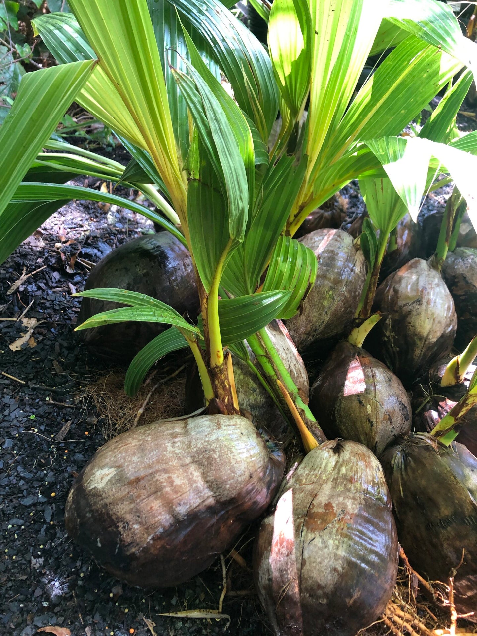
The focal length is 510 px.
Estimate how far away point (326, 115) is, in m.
0.72
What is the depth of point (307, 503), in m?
0.68
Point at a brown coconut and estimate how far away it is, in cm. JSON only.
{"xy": [172, 496], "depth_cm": 65.1}
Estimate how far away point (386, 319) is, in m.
0.96
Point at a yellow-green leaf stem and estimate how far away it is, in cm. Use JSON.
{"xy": [214, 312], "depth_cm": 66.6}
